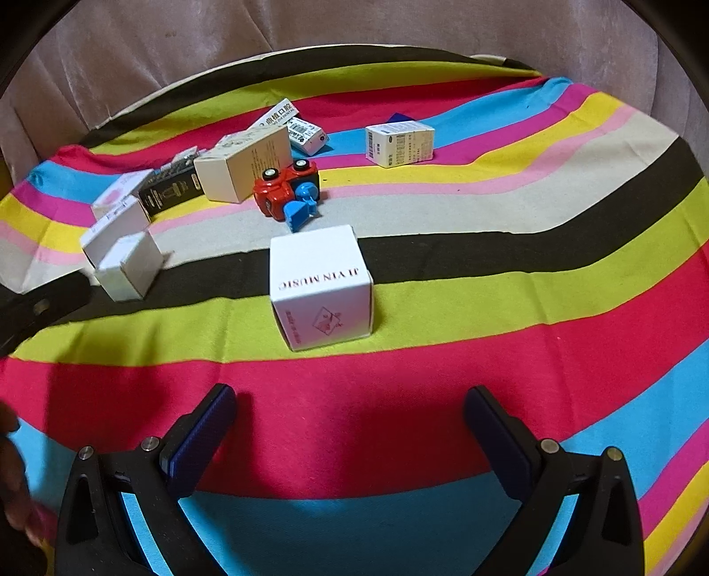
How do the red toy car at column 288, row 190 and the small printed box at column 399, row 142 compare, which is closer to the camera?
The red toy car, it seems.

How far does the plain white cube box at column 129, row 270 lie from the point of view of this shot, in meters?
Looks like 0.139 m.

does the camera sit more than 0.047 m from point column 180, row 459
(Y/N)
Y

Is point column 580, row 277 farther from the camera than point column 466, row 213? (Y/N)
N

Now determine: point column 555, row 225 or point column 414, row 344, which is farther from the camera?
Point column 555, row 225.

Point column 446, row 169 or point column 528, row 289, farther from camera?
Farther: point column 446, row 169

